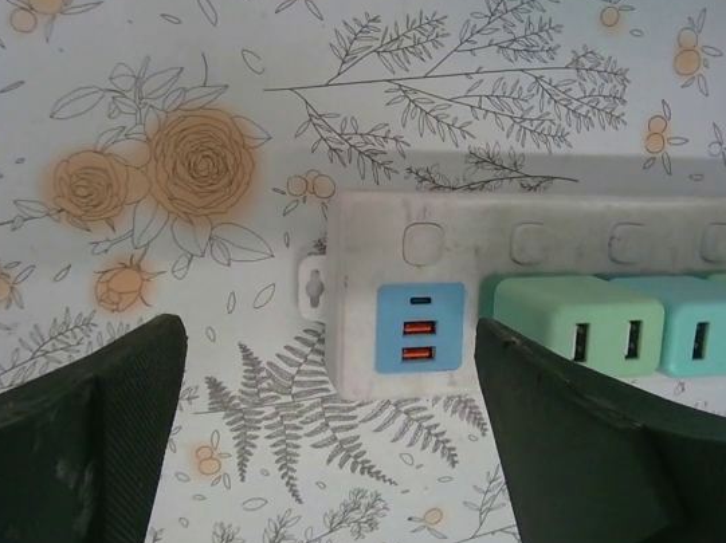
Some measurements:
[request] To help a person at the camera spot the white power strip, should I tell them it's left or right of the teal plug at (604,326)?
[reply] Left
[request] A gripper heading camera-left to come level with the teal plug halts here. Which error is this, stopped short or overshot?
[reply] Overshot
